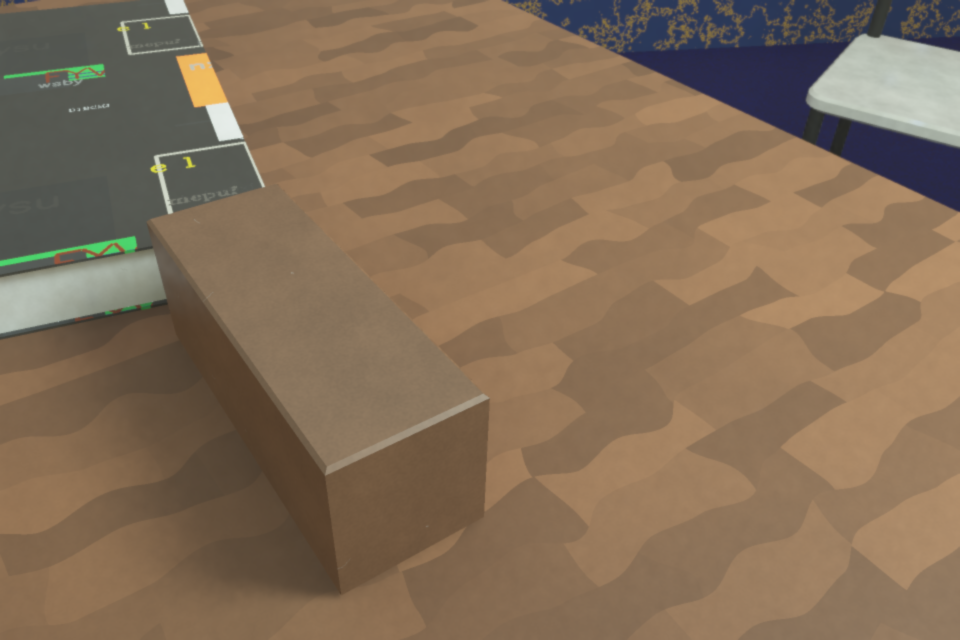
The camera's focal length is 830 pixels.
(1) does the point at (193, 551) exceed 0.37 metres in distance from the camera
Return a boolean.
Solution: false
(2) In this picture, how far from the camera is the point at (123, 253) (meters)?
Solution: 0.260 metres
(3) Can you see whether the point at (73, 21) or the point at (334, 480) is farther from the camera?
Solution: the point at (73, 21)
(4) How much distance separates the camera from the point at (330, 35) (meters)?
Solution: 0.475 metres
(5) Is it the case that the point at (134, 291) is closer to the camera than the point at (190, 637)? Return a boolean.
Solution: false
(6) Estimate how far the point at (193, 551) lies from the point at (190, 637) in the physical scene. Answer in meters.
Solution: 0.023 metres
